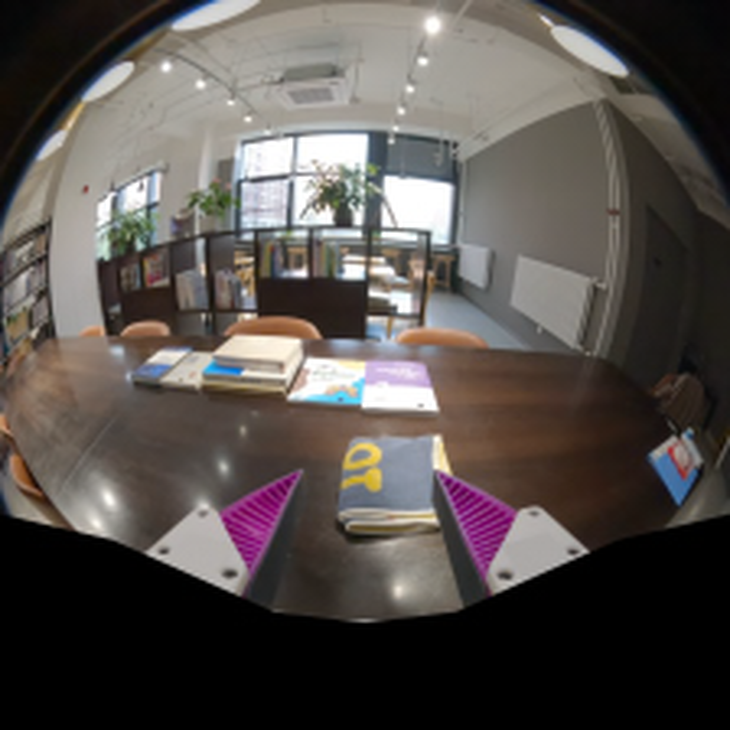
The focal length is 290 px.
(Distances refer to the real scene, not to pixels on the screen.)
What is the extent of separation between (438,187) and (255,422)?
6.330m

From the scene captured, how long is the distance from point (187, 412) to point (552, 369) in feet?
4.057

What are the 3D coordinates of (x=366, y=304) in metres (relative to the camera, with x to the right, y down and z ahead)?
(0.007, -0.377, 1.789)

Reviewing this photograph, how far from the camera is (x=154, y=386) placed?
2.323 feet

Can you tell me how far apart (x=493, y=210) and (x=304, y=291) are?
381.4cm

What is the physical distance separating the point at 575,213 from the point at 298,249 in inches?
189.07

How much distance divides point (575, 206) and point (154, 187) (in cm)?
819.1

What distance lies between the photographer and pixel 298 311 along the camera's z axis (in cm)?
183.6

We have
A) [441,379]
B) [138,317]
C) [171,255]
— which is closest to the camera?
[441,379]

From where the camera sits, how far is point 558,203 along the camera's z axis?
2186 millimetres

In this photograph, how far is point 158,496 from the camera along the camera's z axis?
14.91 inches

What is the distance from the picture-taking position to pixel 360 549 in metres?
0.363

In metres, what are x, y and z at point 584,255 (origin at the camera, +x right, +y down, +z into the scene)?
(2.116, -1.044, 1.966)

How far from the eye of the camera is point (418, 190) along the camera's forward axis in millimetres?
5241

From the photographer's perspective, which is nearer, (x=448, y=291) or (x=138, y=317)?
(x=138, y=317)

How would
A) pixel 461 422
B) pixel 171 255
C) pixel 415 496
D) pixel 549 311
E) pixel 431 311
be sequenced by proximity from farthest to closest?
pixel 431 311, pixel 549 311, pixel 171 255, pixel 461 422, pixel 415 496

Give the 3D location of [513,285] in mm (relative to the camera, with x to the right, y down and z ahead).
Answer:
(2072, -1108, 3516)

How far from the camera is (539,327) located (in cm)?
290.9

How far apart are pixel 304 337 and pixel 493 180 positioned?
4.470m

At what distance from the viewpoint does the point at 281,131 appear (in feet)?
14.179

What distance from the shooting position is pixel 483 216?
4224 millimetres

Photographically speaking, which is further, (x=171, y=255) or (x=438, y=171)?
(x=438, y=171)

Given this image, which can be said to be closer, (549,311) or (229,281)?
(229,281)
